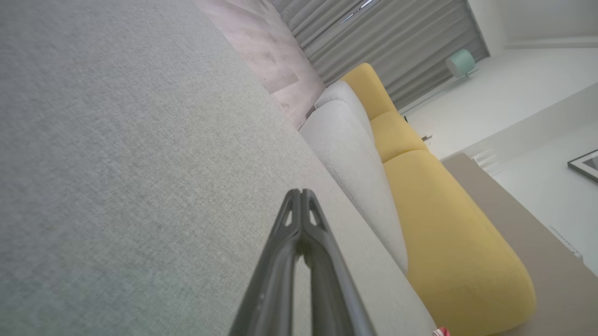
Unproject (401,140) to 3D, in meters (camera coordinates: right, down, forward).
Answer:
(0.809, -0.298, 1.797)

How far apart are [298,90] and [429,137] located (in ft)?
4.418

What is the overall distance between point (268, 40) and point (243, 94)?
6.764 ft

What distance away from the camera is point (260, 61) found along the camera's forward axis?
1.577m

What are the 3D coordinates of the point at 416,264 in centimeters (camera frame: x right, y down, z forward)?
(44.4, 33.0, 85.3)

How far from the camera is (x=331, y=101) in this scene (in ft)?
5.057

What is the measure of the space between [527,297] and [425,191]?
57.7 cm

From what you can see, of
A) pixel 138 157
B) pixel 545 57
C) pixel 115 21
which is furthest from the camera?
pixel 545 57

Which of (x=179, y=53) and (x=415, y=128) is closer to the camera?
(x=179, y=53)

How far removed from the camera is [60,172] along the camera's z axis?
11.2 cm

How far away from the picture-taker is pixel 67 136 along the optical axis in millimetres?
121

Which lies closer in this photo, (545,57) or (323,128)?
(323,128)

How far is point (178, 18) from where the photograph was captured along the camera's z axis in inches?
10.95

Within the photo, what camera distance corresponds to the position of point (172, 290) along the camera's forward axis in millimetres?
129

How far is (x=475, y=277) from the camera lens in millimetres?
711

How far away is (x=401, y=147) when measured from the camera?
1.714 metres

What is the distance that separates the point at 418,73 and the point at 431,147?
5.689ft

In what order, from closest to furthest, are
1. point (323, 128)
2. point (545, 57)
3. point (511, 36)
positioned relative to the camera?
point (323, 128), point (545, 57), point (511, 36)

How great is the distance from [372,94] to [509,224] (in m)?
1.955

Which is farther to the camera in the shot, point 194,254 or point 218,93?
point 218,93

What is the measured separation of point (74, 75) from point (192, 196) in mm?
106

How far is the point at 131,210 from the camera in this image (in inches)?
5.13

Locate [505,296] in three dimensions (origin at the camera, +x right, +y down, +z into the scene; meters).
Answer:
(0.653, 0.374, 0.685)
